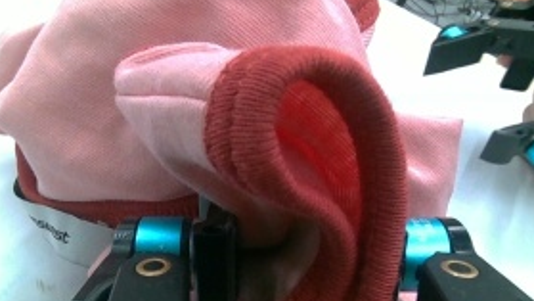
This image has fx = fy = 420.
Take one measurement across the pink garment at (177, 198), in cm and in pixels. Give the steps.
Actual size: about 13.3 cm
Edge pixels: (29, 198), (446, 198)
Size in pixels = 446 - 29 = 417 px
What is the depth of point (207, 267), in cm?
8.9
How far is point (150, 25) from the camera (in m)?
0.101
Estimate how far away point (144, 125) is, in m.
0.085
